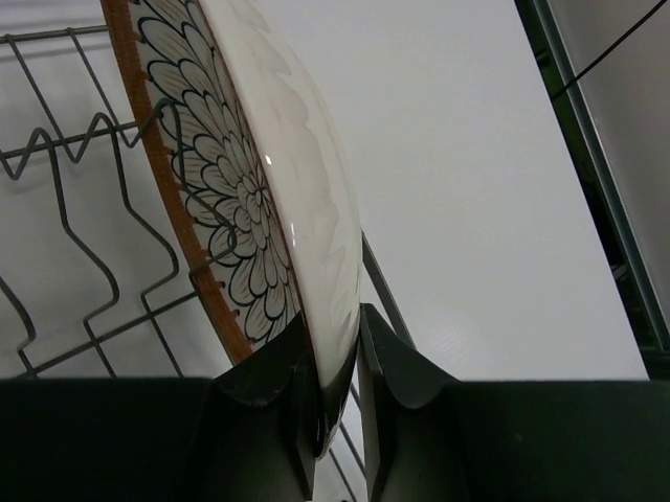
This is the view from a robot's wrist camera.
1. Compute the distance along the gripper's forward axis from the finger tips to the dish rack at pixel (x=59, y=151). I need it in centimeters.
Roughly 13.0cm ahead of the tips.
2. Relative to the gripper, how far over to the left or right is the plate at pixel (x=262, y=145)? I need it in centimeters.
About 1.3cm to the left, I think.
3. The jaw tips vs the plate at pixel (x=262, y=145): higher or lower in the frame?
In the frame, the jaw tips appear lower than the plate at pixel (x=262, y=145).
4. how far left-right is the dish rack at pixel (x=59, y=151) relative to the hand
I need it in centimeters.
Something like 16.8cm to the left.
